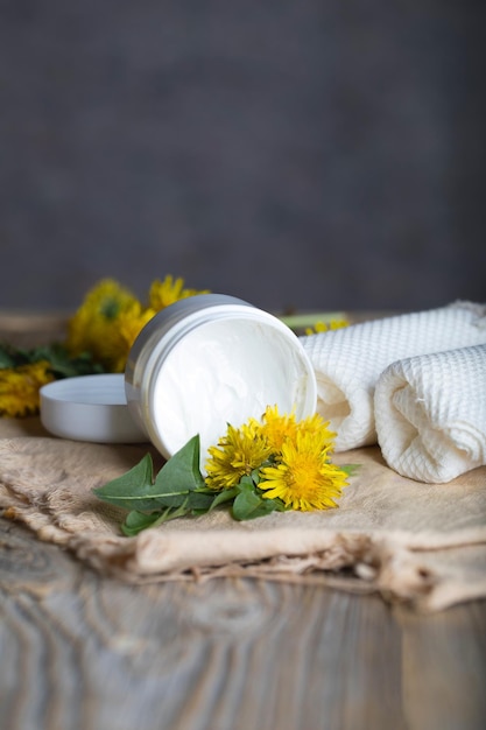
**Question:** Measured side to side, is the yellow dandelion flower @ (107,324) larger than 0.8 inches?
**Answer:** Yes.

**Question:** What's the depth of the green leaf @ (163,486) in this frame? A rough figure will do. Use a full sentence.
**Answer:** The photo places the green leaf @ (163,486) at a depth of 19 inches.

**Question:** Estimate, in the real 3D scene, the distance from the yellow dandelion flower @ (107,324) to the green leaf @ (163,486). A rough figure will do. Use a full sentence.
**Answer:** The yellow dandelion flower @ (107,324) and the green leaf @ (163,486) sit about 8 inches from each other.

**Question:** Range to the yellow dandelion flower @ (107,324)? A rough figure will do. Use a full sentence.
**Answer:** In camera coordinates, the yellow dandelion flower @ (107,324) has a depth of 27 inches.

